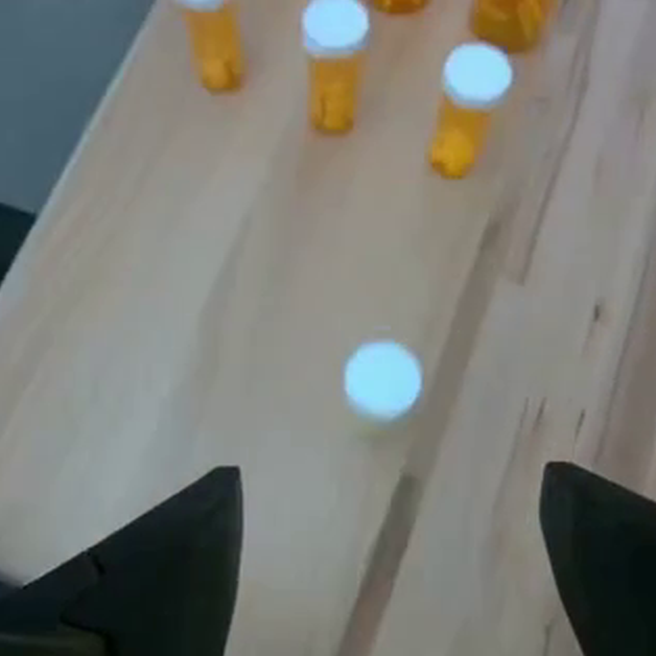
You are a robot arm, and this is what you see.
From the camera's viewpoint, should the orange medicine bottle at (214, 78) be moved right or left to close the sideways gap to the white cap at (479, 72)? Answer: right
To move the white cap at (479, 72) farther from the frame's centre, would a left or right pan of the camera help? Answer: left
